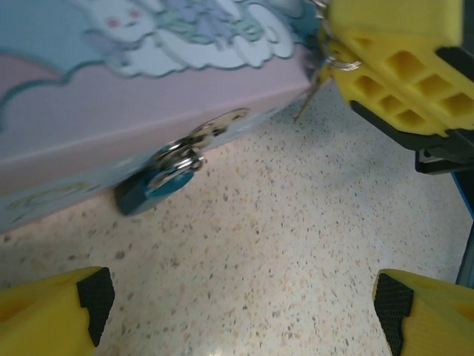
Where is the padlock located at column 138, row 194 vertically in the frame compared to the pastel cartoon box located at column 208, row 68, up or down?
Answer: down
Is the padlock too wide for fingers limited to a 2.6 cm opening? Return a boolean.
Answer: False
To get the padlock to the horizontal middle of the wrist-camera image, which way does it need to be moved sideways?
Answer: right
